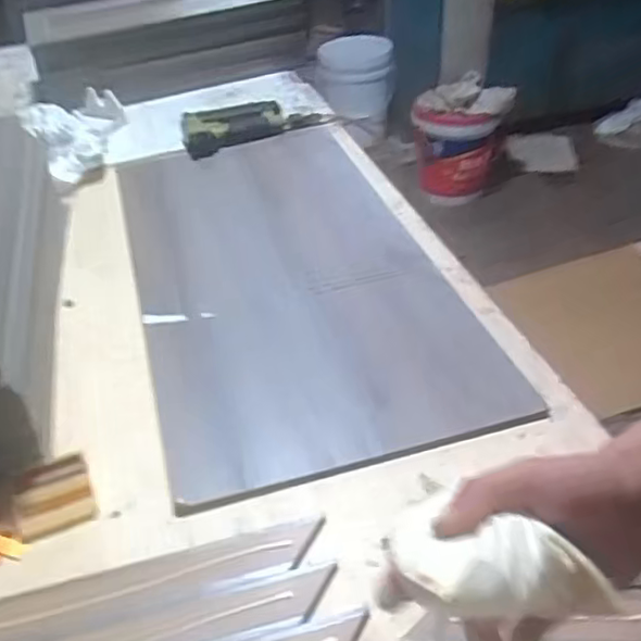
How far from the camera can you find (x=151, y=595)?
528mm

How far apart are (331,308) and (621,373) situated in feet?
4.85

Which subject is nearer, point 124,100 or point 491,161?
point 124,100

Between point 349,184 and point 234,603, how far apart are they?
68.0 centimetres

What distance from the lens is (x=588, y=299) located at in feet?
7.03

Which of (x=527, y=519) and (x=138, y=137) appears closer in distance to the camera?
(x=527, y=519)

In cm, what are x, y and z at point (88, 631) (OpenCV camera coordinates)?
(-17.9, 24.0, 50.6)

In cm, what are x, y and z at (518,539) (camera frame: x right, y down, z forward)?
(9.6, 10.7, 33.6)

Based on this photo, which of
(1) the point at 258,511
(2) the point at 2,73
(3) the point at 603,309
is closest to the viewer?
(1) the point at 258,511

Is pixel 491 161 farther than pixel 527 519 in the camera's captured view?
Yes

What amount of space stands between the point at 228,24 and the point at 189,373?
90.0 cm

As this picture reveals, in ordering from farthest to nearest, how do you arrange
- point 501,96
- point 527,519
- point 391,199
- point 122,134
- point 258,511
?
1. point 501,96
2. point 122,134
3. point 391,199
4. point 258,511
5. point 527,519

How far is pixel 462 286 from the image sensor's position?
2.756ft

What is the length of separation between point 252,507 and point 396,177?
2448 millimetres

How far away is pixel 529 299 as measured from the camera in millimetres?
2165

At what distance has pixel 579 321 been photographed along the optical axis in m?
2.11

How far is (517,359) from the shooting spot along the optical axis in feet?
2.42

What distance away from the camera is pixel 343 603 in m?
0.53

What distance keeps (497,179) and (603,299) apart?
788 mm

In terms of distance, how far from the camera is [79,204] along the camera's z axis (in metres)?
1.05

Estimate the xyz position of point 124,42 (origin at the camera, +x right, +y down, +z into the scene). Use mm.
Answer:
(-382, -539, 1297)

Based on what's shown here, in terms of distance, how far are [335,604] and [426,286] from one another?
431mm

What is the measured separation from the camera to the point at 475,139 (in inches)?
100.32
